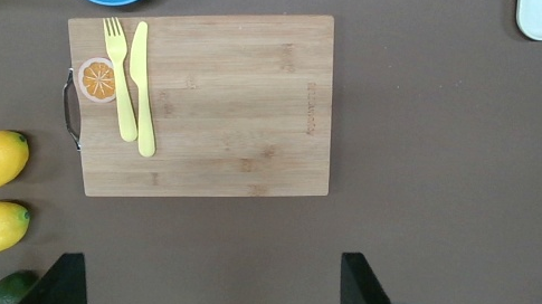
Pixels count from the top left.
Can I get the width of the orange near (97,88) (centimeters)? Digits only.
4.5
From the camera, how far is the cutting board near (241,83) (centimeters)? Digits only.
54.9
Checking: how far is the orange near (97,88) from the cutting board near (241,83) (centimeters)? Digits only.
18.3
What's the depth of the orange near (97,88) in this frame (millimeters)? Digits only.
549
